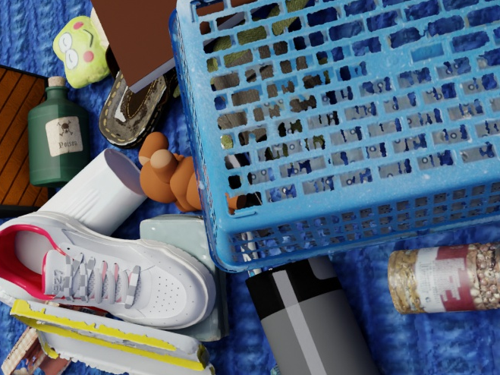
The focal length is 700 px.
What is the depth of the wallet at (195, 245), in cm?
73.5
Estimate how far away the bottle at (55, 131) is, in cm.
84.1
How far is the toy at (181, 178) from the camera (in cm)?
72.2
